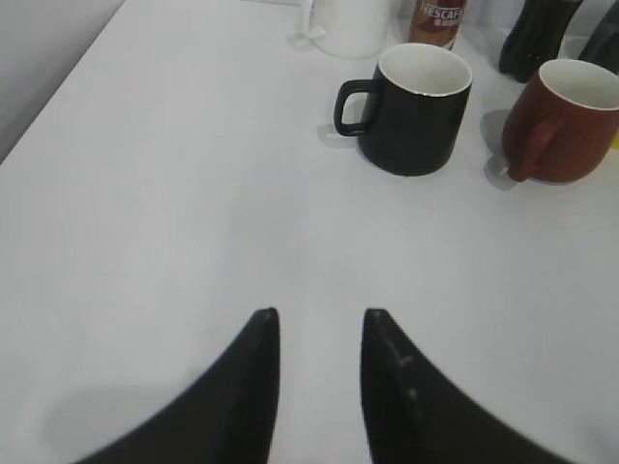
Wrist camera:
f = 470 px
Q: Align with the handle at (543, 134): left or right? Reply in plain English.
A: Relative to my fingers, the handle at (543, 134) is on my right.
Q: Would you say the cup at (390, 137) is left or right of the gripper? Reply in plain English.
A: In the photo, the cup at (390, 137) is found to the right of the gripper.
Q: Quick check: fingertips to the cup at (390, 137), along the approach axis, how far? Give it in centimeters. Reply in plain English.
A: The remaining forward travel before the fingers are even with the cup at (390, 137) is 31.1 centimeters.
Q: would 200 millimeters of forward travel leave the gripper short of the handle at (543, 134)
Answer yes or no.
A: yes
